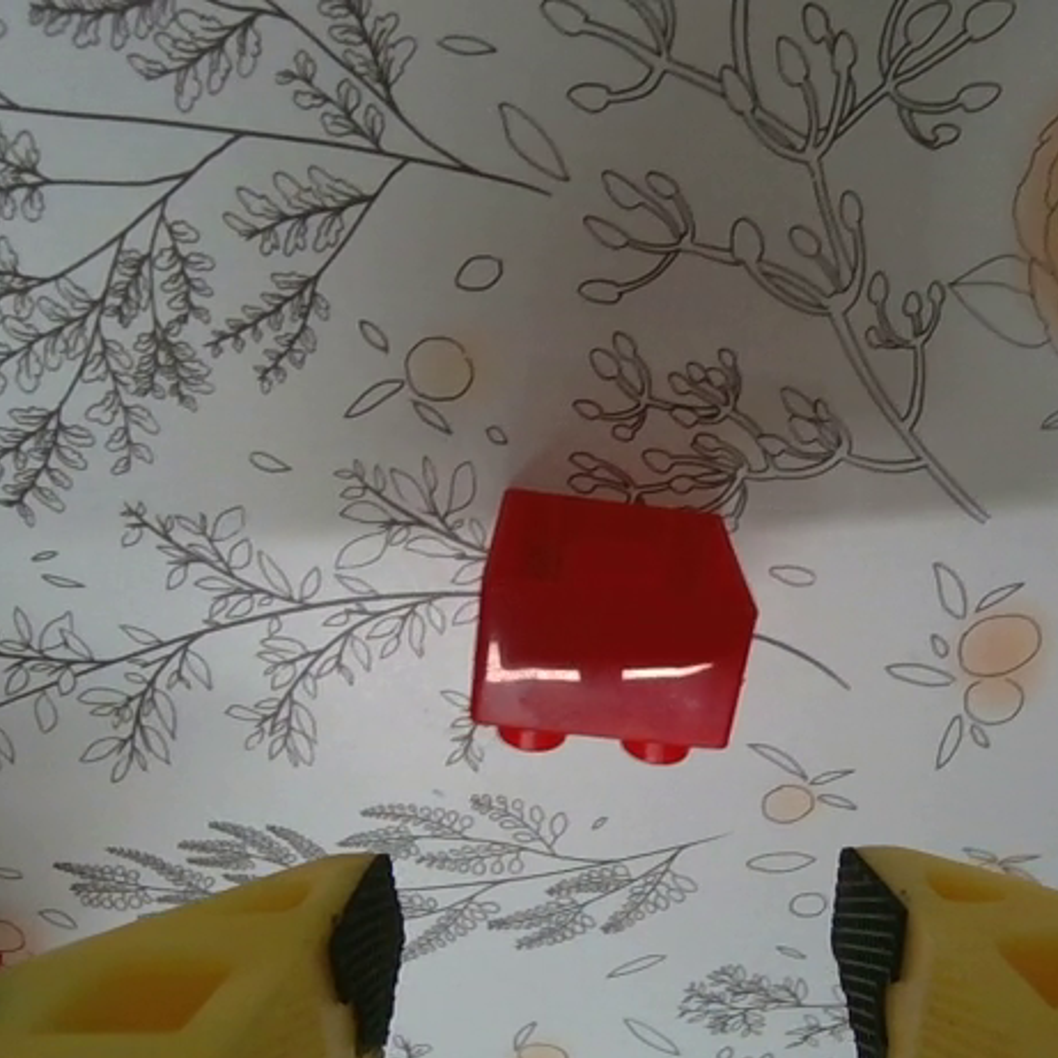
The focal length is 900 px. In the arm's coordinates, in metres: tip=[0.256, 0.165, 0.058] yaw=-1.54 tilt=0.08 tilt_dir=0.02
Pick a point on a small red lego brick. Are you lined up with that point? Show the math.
Small red lego brick: pixel (613, 643)
Spot straight below the gripper: (616, 771)
Offset right in the image ≈ 0.001 m
Offset up in the image ≈ 0.021 m
Image right, in the arm's axes = (cos(yaw), sin(yaw)) = (cos(-1.54), sin(-1.54)) = (0.031, -1.000)
Image up, in the arm's axes = (-sin(yaw), cos(yaw)) = (1.000, 0.031)
Move = offset right · image right + offset up · image up = 0.001 · (0.031, -1.000) + 0.021 · (1.000, 0.031) = (0.021, 0.000) m
New position = tip + move = (0.256, 0.165) + (0.021, 0.000) = (0.277, 0.165) m
Length of the move = √(0.021² + 0.000²) = 0.021 m
Lined up (within 0.02 m)? 0.021 ≥ 0.02, so no
